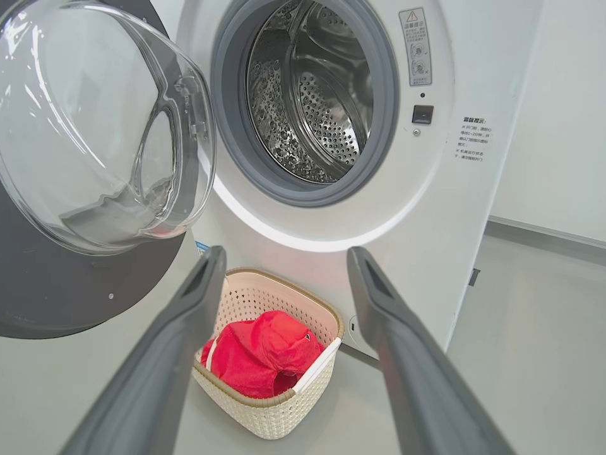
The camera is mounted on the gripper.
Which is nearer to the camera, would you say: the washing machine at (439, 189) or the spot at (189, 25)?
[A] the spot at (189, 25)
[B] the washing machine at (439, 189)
[B]

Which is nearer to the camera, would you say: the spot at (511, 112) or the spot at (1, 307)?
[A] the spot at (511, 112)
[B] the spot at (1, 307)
[B]

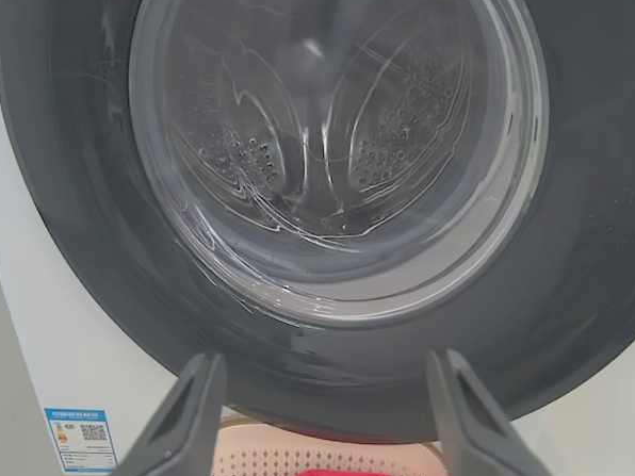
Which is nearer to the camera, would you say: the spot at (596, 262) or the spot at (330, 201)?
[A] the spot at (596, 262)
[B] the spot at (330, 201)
[A]

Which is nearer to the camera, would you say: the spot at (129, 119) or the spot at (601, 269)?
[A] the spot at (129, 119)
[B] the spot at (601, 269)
[B]

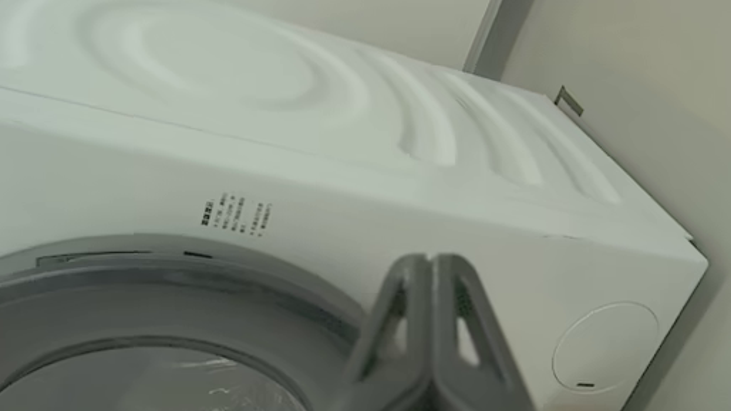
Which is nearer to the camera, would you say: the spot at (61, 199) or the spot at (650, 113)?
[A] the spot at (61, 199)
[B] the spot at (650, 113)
[A]

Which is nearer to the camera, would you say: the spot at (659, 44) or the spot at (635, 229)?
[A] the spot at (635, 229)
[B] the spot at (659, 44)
[A]

